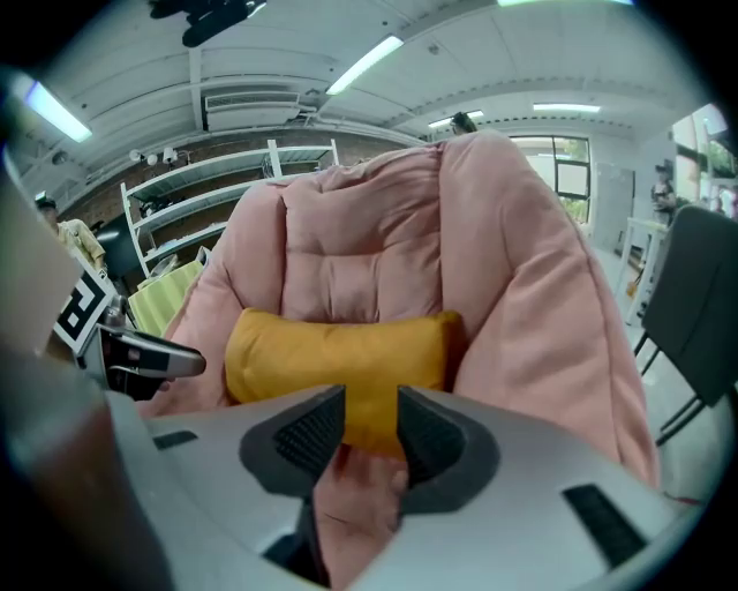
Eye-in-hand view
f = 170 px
Pixel (424, 141) is how far from the camera? Answer: 3691 mm
what is distance of the chair at (518, 278) to the camera Answer: 141 mm
Which of pixel (215, 338) and pixel (250, 382) is at the greater distance from the camera? Answer: pixel (215, 338)
How far off is the pillow at (333, 351) from pixel (247, 253)? Answer: 300 mm
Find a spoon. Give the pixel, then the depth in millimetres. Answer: spoon not found
